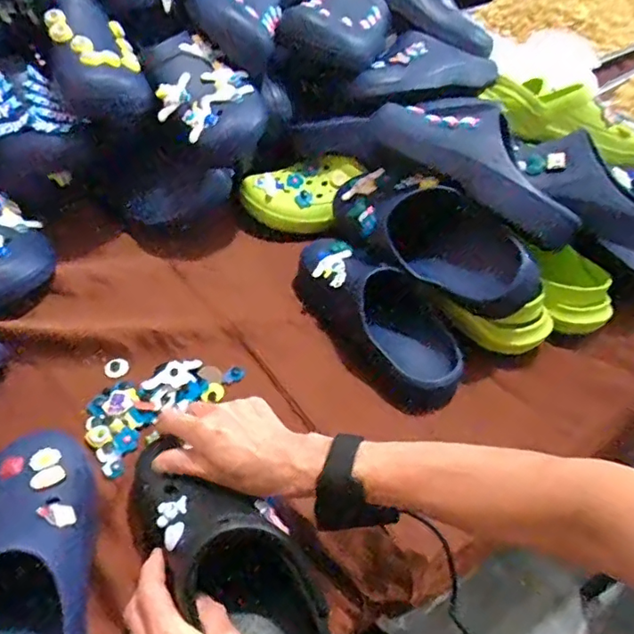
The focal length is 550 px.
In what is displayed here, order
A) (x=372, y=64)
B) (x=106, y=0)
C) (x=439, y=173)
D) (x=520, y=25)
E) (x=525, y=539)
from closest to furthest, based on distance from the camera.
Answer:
(x=525, y=539), (x=439, y=173), (x=106, y=0), (x=372, y=64), (x=520, y=25)

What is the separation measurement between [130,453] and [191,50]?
496mm

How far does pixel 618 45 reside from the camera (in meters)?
1.380

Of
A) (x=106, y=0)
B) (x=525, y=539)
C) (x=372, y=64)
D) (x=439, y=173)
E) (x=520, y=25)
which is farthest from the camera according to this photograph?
(x=520, y=25)

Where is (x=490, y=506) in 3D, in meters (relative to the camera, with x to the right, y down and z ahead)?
(0.116, 0.126, 0.367)

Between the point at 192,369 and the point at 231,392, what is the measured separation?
0.165 feet

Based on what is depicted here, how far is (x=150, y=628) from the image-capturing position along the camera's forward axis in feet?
1.227

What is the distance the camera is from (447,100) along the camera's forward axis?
0.795m

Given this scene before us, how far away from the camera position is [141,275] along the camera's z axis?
2.327 ft

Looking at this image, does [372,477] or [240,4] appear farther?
[240,4]

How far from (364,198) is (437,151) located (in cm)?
11.6

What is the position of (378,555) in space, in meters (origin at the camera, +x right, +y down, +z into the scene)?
(0.055, 0.213, 0.492)

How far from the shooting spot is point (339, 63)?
776 millimetres

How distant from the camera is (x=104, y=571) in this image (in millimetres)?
460

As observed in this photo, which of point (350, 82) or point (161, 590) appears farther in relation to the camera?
point (350, 82)

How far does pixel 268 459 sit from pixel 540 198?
39.0cm

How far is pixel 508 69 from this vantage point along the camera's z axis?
56.31 inches

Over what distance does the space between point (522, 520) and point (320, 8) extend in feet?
2.277

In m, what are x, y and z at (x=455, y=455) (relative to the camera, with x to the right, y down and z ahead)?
(0.099, 0.099, 0.392)

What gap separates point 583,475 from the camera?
35.1 cm

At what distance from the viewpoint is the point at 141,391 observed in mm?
580

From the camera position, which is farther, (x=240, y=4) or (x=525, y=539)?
(x=240, y=4)

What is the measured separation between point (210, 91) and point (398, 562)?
57.3cm
